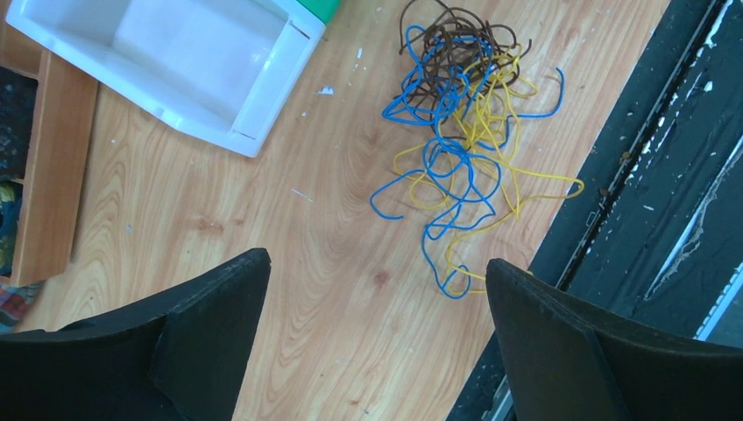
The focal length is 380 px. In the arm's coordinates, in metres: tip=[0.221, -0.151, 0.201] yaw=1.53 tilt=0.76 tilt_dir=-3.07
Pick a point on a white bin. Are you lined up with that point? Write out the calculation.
White bin: at (202, 59)
Spot straight below the gripper: (402, 209)
Offset right in the image ≈ -0.178 m
Offset up in the image ≈ 0.129 m
Image right, in the arm's axes = (cos(yaw), sin(yaw)) = (cos(1.53), sin(1.53)) = (0.041, 0.999)
Image up, in the arm's axes = (-sin(yaw), cos(yaw)) = (-0.999, 0.041)
Move = offset right · image right + offset up · image up = -0.178 · (0.041, 0.999) + 0.129 · (-0.999, 0.041) = (-0.136, -0.173) m
Goal = tip + move = (0.221, -0.151) + (-0.136, -0.173) = (0.085, -0.324) m
Distance to move = √((-0.136)² + (-0.173)²) = 0.220 m
Lined up (within 0.02 m)? 0.220 ≥ 0.02, so no
